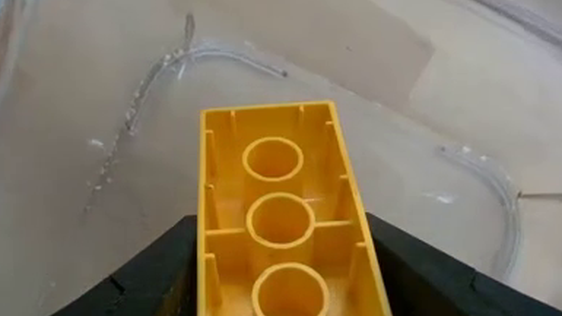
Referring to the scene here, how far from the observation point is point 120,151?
15.3 cm

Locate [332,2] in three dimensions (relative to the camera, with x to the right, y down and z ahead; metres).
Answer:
(0.018, -0.056, 0.174)

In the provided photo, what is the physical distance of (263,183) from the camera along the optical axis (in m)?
0.101

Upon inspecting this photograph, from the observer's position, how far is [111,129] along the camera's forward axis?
0.152m

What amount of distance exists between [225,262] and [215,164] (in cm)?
2.6

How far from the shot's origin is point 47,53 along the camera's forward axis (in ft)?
0.491

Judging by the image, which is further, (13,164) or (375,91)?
(375,91)

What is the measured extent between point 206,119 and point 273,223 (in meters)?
0.030

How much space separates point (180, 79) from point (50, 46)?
4.3 centimetres

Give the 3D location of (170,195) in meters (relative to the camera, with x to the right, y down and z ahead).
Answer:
(-0.037, 0.012, 0.155)

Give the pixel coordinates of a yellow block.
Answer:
(286, 243)

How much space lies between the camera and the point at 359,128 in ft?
0.565

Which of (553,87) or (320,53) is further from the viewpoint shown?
(553,87)

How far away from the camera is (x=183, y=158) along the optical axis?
0.157 m

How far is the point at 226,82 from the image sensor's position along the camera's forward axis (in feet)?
0.534

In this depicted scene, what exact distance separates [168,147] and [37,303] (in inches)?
2.53

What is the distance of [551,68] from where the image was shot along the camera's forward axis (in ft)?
0.630

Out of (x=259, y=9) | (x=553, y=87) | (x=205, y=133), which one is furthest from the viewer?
(x=553, y=87)
